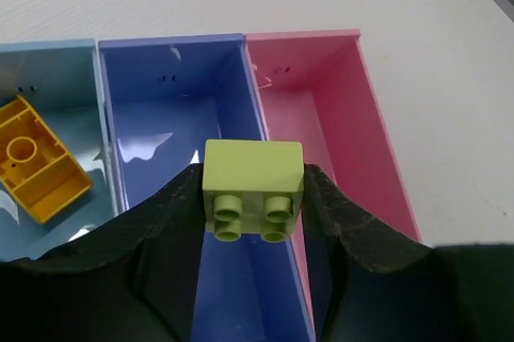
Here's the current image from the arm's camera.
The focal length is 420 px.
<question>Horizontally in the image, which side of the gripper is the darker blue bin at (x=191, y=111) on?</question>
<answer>Left</answer>
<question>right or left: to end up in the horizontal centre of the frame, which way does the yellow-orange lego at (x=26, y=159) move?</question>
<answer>Right</answer>
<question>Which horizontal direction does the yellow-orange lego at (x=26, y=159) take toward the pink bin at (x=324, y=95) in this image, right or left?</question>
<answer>Right</answer>
